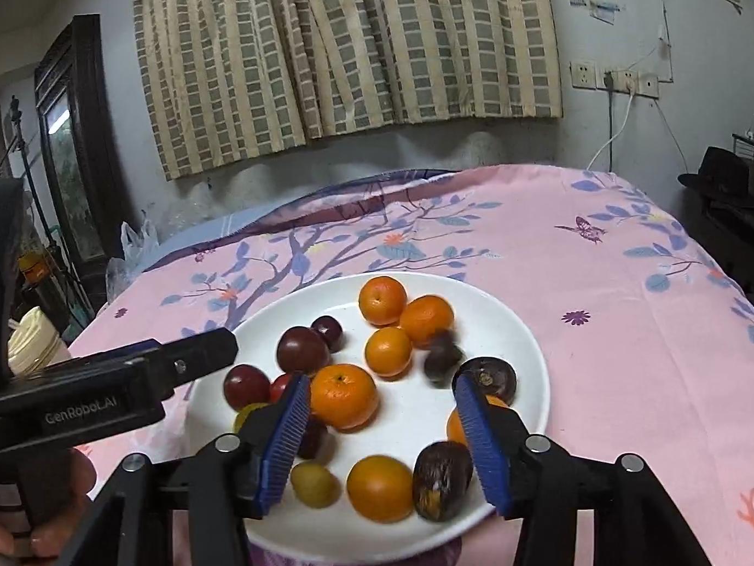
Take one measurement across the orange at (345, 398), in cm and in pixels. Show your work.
True span ~ 4.4 cm
Endpoints: (345, 363), (345, 431)
Span in pixels = 431 - 363 = 68 px
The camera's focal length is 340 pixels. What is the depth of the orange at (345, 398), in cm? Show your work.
Depth = focal length * true span / span in pixels = 340 * 4.4 / 68 = 22.0 cm
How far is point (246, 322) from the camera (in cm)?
29.0
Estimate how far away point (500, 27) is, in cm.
64.1
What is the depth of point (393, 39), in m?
0.737
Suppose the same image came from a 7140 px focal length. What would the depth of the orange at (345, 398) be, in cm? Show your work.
Depth = focal length * true span / span in pixels = 7140 * 4.4 / 68 = 462.0 cm
